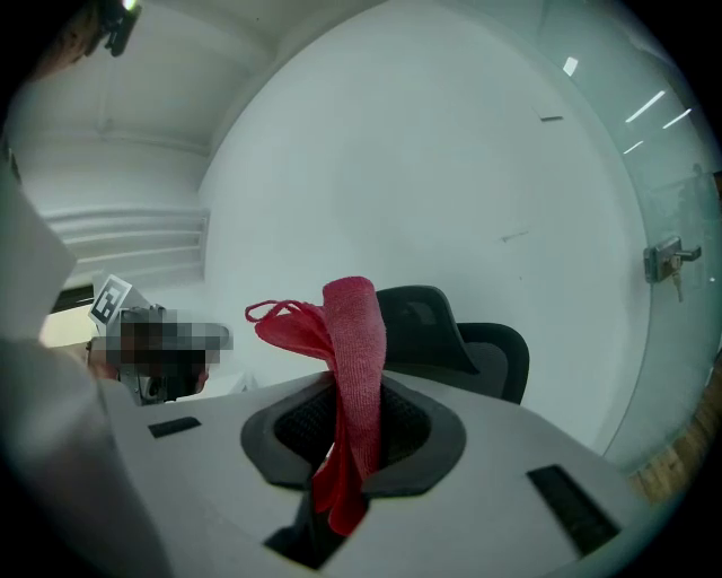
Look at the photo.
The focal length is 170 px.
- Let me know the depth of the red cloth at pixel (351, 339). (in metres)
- 0.086 metres.
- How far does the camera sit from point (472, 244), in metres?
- 0.374 metres.
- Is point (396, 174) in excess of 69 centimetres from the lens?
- Nope.
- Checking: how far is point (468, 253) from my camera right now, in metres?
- 0.380 metres.
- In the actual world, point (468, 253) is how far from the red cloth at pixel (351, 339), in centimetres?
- 41.5 centimetres.
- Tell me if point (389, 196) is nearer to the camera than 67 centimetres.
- Yep.
